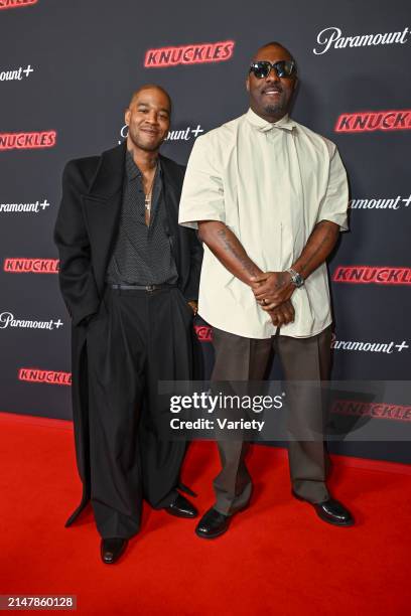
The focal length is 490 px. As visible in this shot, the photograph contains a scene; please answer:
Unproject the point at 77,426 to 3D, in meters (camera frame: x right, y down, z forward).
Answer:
(-0.60, 0.55, 2.27)

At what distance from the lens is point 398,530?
2.22 metres

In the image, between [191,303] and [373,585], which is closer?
[373,585]

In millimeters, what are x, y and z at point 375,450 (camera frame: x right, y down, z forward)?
(991, 832, 2842)

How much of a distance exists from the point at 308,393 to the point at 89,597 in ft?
4.05

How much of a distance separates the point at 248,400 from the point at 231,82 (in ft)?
5.66

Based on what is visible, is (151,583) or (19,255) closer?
(151,583)

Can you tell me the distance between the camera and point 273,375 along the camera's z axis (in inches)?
116

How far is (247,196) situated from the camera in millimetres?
2098

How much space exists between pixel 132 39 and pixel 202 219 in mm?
1436

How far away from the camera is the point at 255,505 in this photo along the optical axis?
2.42 metres

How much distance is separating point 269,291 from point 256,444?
1.36 meters

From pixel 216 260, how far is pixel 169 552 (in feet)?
4.19

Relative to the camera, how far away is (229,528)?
7.36 feet

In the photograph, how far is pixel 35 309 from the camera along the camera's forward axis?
3281mm

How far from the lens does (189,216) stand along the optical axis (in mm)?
2084

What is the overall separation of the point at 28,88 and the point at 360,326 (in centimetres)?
248

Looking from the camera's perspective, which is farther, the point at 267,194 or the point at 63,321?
the point at 63,321

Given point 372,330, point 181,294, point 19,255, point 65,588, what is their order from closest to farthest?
point 65,588 → point 181,294 → point 372,330 → point 19,255

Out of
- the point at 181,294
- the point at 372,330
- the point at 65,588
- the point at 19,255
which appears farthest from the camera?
the point at 19,255

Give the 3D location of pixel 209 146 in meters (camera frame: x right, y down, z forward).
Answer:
(0.02, -0.70, 2.11)

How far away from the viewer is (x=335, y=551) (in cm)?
208

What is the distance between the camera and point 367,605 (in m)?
1.81
